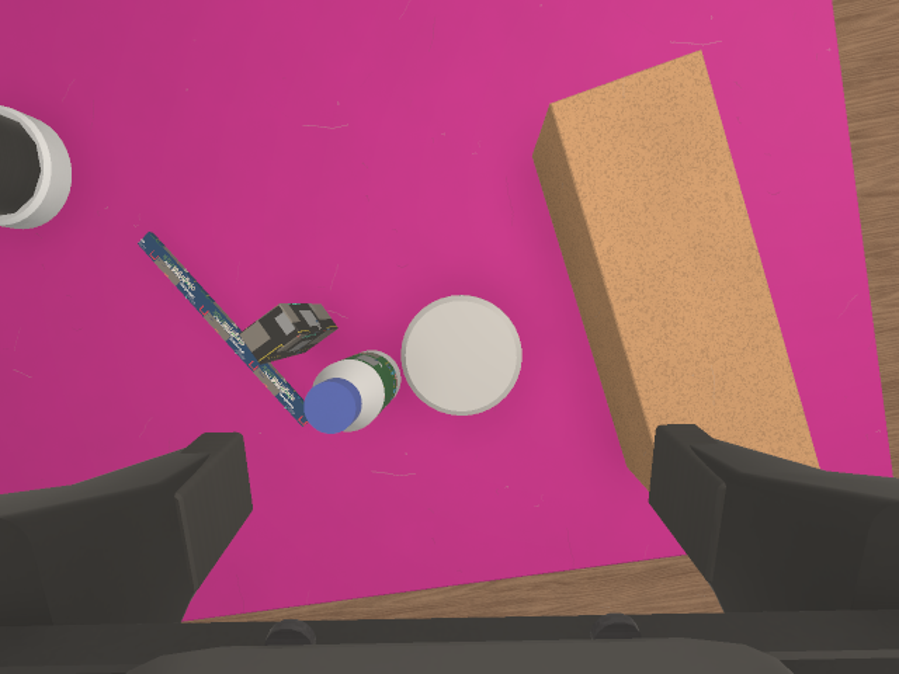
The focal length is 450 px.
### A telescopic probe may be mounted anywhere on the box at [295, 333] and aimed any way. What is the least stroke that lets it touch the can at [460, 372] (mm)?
56

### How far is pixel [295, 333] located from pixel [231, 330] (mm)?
107

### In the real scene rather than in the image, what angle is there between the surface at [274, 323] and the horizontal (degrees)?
0

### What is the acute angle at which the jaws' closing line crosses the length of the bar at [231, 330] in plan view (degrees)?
49

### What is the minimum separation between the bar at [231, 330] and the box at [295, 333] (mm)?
27

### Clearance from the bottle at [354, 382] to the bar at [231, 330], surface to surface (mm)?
32

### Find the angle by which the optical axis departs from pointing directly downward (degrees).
6

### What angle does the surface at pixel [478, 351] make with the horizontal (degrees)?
0

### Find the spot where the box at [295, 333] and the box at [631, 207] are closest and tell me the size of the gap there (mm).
180

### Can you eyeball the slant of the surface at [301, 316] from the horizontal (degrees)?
90

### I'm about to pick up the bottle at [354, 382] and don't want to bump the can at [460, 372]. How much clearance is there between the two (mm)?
9

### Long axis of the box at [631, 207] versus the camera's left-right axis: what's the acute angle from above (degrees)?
72

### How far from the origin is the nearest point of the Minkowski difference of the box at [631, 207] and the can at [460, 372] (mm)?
50

